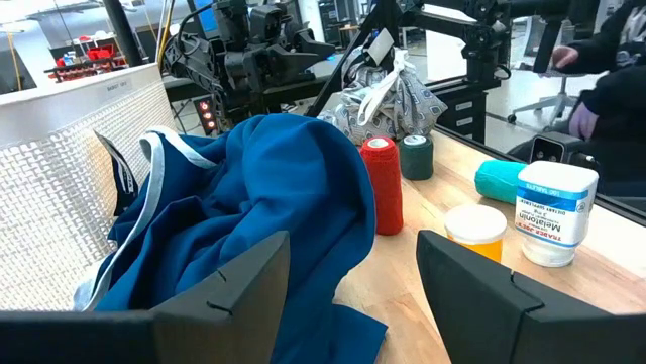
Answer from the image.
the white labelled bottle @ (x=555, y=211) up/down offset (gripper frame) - 5.3 cm down
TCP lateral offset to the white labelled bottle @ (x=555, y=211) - 17.3 cm to the right
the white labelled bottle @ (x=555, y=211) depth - 25.9 cm
